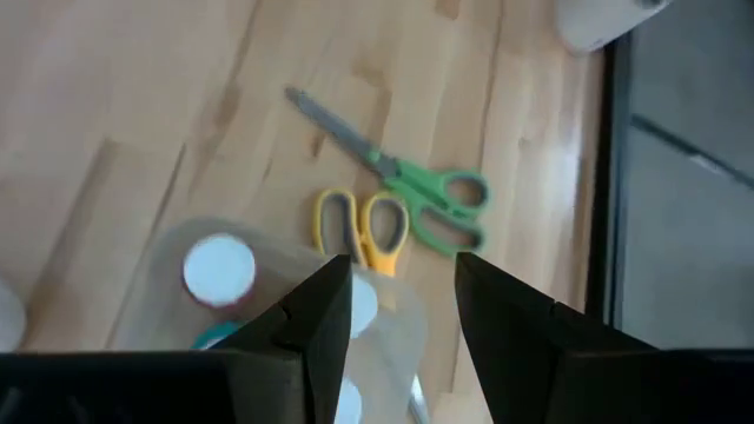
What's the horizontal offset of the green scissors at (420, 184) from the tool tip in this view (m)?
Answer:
right: 0.024m
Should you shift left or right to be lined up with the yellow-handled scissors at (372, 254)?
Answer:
left
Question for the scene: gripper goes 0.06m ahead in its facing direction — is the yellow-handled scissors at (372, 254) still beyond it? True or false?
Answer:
true
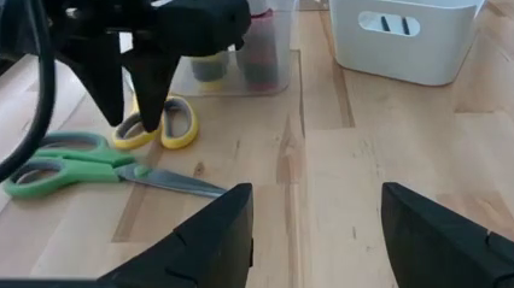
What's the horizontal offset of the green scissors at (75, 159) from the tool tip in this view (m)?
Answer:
left: 0.179m
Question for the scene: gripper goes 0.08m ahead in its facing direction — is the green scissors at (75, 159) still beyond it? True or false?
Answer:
true
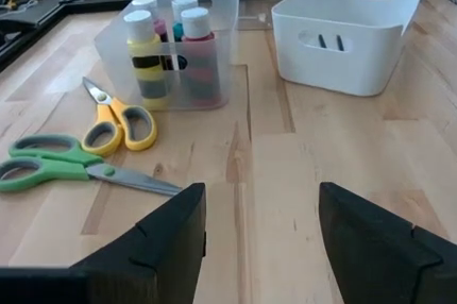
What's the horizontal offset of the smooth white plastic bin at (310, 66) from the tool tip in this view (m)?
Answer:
right: 0.075m
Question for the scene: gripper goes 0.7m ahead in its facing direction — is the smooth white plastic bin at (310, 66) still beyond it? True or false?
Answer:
false
